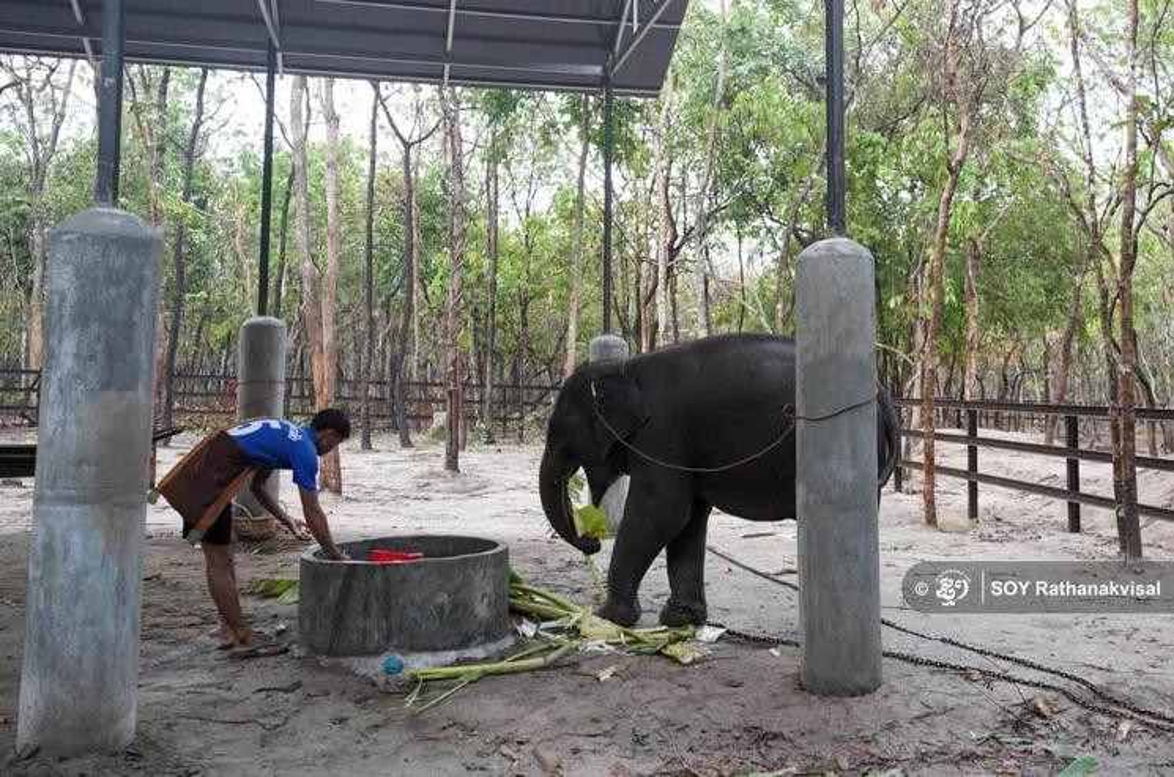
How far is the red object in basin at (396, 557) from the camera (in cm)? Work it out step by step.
Edge pixels: (369, 556), (424, 556)
True size ~ 31.6 cm
Size in the image = 424 - 369 = 55 px
Focal length ~ 930 px
Depth = focal length * true size / size in the image = 930 * 31.6 / 55 = 534.3 cm
